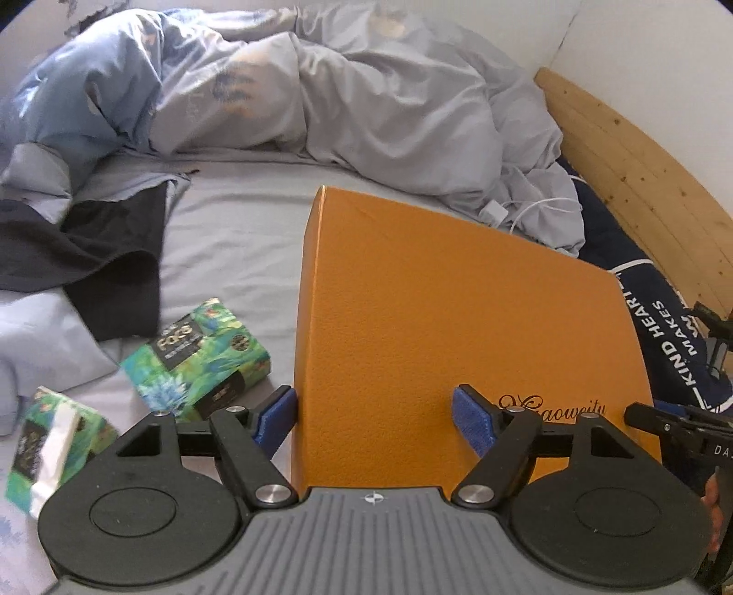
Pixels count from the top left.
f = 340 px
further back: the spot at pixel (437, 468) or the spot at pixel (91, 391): The spot at pixel (91, 391).
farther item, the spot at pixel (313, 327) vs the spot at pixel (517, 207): The spot at pixel (517, 207).
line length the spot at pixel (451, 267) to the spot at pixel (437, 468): 10.1 cm.
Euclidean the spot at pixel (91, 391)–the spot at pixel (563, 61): 165.3 cm.
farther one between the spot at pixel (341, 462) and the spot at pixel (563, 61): The spot at pixel (563, 61).
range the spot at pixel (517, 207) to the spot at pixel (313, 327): 75.2 cm.
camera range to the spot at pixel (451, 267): 17.8 cm.
